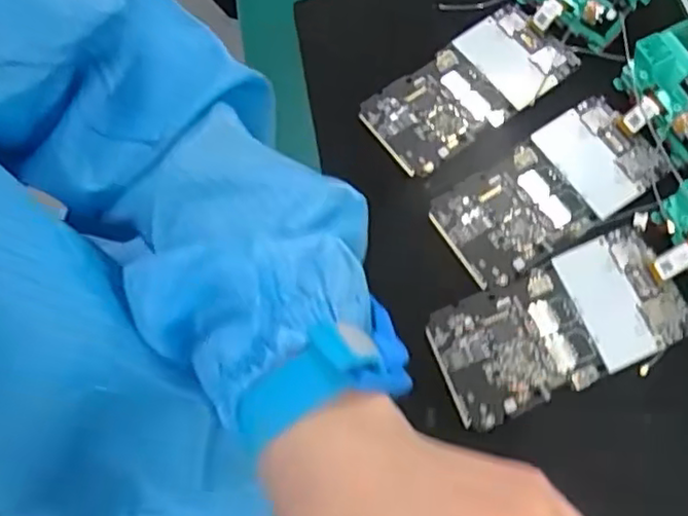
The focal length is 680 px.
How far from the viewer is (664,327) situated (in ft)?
1.089

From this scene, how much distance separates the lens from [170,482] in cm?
33.4

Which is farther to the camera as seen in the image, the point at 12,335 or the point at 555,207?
the point at 555,207

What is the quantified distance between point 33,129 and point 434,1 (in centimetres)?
26.4

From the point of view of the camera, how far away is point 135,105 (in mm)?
308

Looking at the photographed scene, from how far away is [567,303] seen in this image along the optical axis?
0.347 m

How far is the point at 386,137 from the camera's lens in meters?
0.414

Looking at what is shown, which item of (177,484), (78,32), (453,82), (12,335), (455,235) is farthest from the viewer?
(453,82)

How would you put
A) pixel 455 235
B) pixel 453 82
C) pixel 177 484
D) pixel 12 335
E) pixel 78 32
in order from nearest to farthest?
1. pixel 12 335
2. pixel 78 32
3. pixel 177 484
4. pixel 455 235
5. pixel 453 82

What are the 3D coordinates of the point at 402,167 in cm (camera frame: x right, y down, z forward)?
(3.6, -5.5, 40.5)

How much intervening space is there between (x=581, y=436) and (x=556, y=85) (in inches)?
8.23

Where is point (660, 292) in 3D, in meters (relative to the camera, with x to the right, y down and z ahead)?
(0.168, 0.019, 0.338)

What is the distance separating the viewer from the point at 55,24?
27.2cm

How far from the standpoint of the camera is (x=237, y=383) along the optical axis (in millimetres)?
257

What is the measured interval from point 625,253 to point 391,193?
0.456 ft

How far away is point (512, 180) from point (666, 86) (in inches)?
4.13

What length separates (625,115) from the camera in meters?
0.367

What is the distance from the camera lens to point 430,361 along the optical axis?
35.7 cm

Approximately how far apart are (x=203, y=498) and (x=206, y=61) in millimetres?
206

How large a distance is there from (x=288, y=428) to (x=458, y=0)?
314 millimetres

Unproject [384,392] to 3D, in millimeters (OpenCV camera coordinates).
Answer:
(16, 50, 258)

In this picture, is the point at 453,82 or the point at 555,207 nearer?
the point at 555,207
